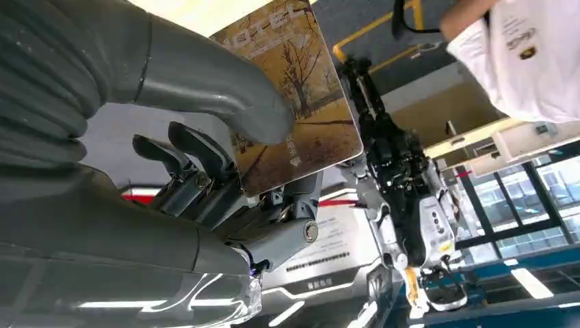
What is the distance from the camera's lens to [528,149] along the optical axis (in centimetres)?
216.7

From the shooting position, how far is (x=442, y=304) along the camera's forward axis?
165.1cm

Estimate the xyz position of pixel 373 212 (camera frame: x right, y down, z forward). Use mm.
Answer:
(457, 260, 1645)

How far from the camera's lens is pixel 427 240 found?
1.655 metres

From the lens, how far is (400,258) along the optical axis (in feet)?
5.252

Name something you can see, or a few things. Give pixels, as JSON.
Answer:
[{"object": "card", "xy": [297, 96]}]

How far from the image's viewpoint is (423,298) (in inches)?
66.37

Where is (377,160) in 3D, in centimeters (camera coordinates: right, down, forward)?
(53.7, -3.7, 184.1)

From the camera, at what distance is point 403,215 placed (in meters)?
1.727

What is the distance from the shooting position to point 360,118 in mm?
1965

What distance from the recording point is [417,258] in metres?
1.650
